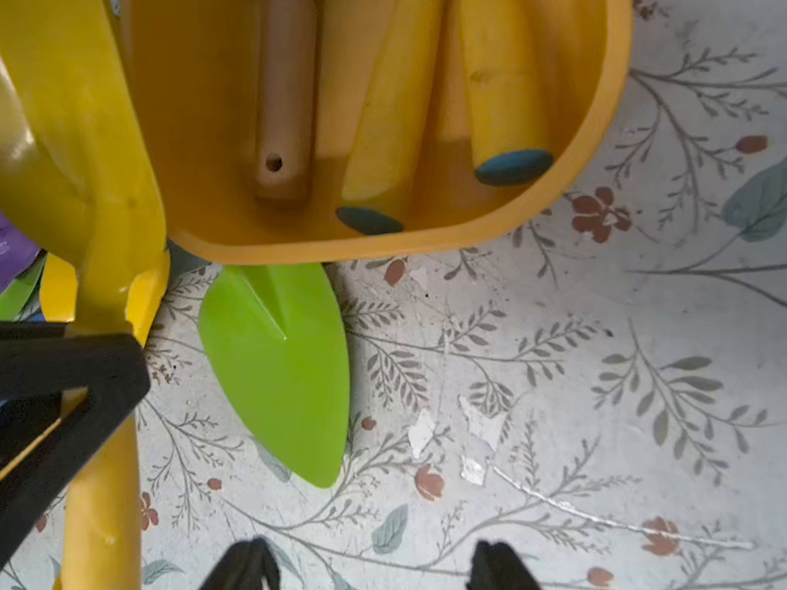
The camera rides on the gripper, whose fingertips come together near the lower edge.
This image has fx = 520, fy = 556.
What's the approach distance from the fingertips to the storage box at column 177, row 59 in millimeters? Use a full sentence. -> Projected onto the approach axis, the distance from the fingertips to the storage box at column 177, row 59 comes to 159 millimetres.
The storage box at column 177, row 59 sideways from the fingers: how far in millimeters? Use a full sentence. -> Measured left/right from the fingertips, the storage box at column 177, row 59 sits 80 millimetres to the left.
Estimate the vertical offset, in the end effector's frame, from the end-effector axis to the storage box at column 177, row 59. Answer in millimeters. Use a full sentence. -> The up/down offset of the storage box at column 177, row 59 from the tool axis, in gripper coordinates, is 66 millimetres up.
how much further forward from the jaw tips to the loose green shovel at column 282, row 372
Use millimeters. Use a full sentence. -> For the fingertips to be even with the loose green shovel at column 282, row 372, the arm must advance 129 millimetres.
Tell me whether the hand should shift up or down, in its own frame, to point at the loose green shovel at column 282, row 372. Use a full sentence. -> To aim directly at the loose green shovel at column 282, row 372, the end effector must shift, in its own frame, down.
